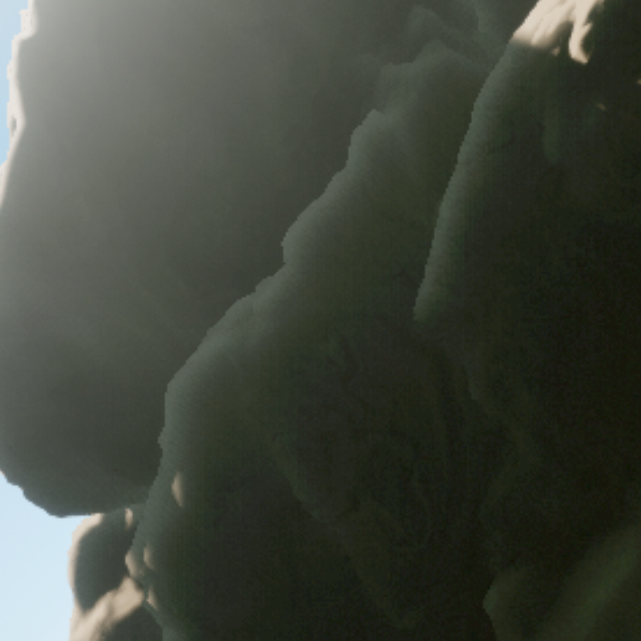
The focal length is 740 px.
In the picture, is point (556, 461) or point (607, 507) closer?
point (607, 507)

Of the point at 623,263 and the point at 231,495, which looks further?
the point at 231,495

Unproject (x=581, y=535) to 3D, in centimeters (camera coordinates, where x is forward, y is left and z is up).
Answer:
(2164, -793, -647)

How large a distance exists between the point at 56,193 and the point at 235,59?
39.7 feet

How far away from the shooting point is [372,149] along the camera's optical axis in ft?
96.6

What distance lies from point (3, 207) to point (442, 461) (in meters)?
30.7

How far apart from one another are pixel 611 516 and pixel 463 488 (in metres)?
5.59

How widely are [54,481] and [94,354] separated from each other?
10.2m

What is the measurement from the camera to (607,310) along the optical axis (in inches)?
783

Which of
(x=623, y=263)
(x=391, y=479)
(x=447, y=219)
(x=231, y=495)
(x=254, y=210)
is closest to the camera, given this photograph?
(x=623, y=263)

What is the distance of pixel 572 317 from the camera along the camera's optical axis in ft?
67.1

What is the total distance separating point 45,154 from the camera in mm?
43968

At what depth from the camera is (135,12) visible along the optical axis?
1640 inches

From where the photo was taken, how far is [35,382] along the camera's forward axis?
5004 centimetres

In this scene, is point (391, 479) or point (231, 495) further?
point (231, 495)

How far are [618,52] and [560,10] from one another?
8.85 ft

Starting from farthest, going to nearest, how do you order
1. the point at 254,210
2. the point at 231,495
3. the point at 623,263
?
the point at 254,210
the point at 231,495
the point at 623,263

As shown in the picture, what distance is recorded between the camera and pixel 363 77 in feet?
130

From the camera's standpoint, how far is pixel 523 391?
21.1 metres

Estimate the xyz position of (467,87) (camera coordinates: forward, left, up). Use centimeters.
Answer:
(3382, -701, 1102)

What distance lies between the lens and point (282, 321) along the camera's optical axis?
25.5 m

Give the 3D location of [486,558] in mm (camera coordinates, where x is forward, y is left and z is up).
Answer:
(24038, -5524, -7745)

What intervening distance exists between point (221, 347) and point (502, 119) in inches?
493
